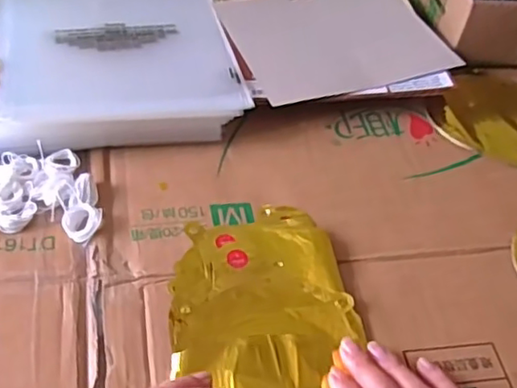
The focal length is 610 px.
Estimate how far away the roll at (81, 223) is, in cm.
46.9
